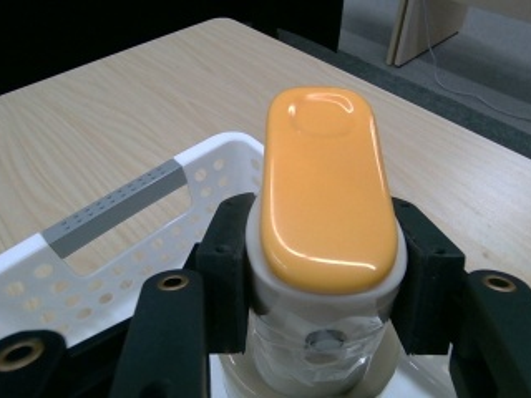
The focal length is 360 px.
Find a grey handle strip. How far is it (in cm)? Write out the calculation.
Position in the image: (88, 223)
Edges: (52, 245), (182, 167)
Span in the image = sqrt((182 - 52)**2 + (245 - 167)**2) = 152 px
Physical span ~ 7.7 cm
Distance = focal length * physical span / span in the image = 360 * 7.7 / 152 = 18.2 cm
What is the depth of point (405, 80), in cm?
156.3
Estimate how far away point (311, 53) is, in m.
1.702
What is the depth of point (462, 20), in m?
1.805
